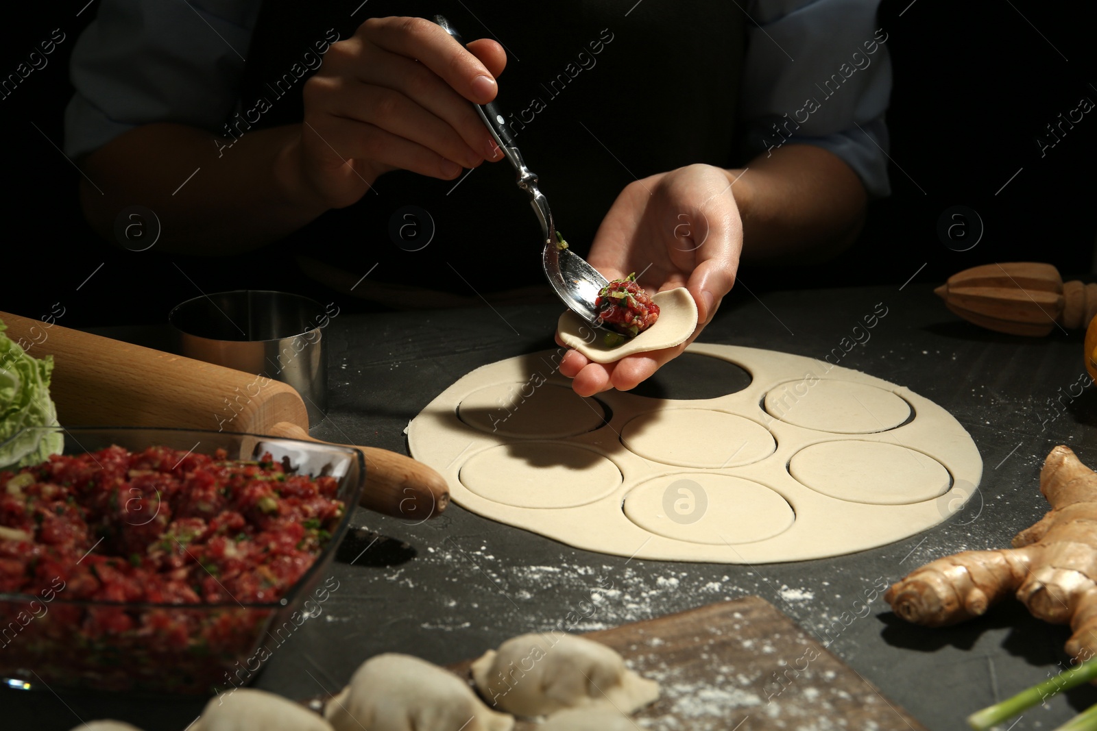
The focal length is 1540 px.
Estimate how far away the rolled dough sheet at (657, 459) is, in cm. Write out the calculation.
Opposite edges: (407, 441), (982, 466)
True size: about 29.9 cm
Size in the image = sqrt((982 - 407)^2 + (466 - 441)^2) = 576 px
Depth = focal length * true size / size in the image = 1540 * 29.9 / 576 = 79.9 cm
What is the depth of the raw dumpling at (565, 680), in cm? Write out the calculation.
Opposite edges: (479, 690), (655, 682)
True size: about 7.0 cm
Size in the image = sqrt((655 - 479)^2 + (690 - 682)^2) = 176 px
Depth = focal length * true size / size in the image = 1540 * 7.0 / 176 = 61.2 cm
